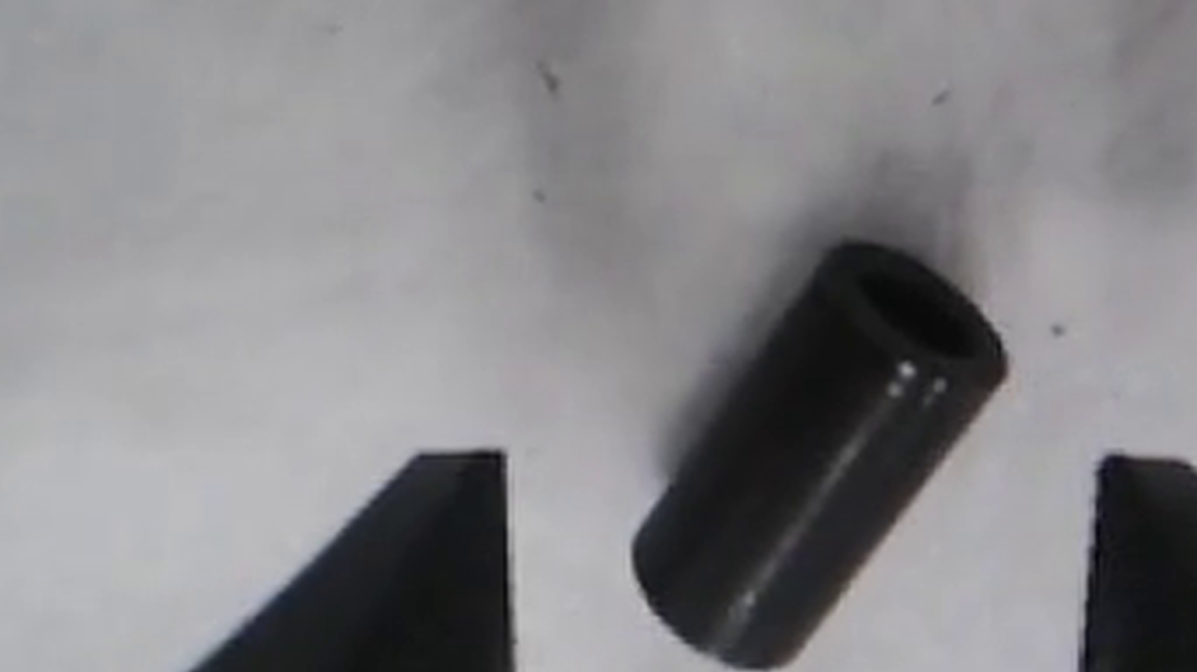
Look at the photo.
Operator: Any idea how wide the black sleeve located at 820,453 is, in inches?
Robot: 0.7 in.
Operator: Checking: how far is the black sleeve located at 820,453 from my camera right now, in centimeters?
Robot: 14.3 cm.
